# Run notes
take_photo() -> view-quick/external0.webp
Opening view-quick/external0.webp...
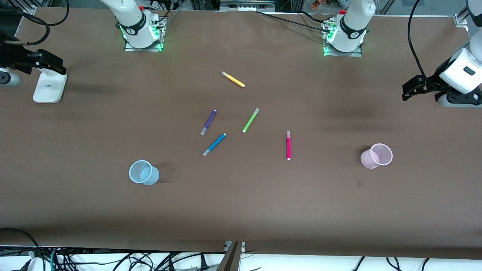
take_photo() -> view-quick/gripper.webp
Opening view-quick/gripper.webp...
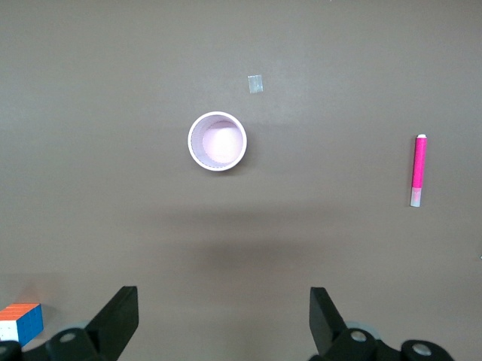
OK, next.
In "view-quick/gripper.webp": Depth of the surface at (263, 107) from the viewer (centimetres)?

Approx. 52.9 centimeters

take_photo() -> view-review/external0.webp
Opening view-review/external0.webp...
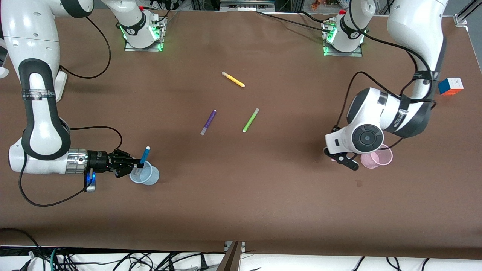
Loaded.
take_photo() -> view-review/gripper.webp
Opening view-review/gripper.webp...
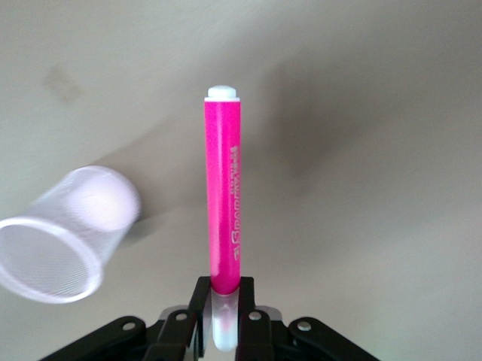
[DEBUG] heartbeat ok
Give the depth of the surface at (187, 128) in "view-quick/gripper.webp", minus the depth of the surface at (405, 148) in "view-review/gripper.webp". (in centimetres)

27.5 centimeters

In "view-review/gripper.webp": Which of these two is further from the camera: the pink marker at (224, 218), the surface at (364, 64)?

The surface at (364, 64)

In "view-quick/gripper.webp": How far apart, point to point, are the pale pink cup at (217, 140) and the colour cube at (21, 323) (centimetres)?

Approx. 51.6 centimeters

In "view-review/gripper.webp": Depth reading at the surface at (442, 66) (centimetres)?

Approx. 22.9 centimeters

